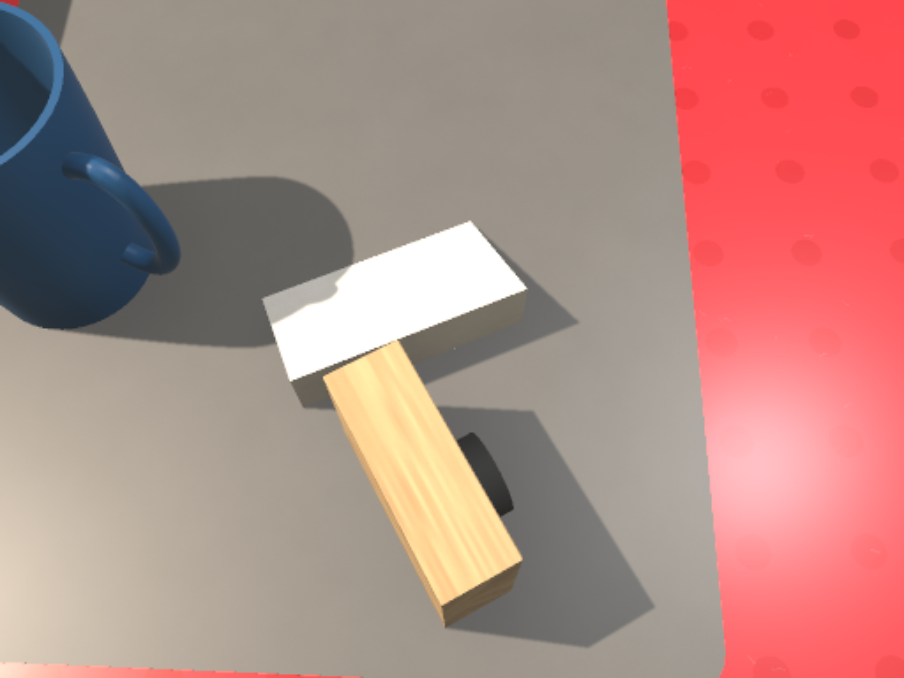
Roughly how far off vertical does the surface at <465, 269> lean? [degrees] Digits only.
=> 62
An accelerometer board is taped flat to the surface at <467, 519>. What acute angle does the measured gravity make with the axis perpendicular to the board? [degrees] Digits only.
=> 0
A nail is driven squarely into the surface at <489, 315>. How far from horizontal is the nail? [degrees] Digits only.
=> 0
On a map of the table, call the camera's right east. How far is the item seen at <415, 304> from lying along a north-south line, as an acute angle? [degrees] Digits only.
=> 68
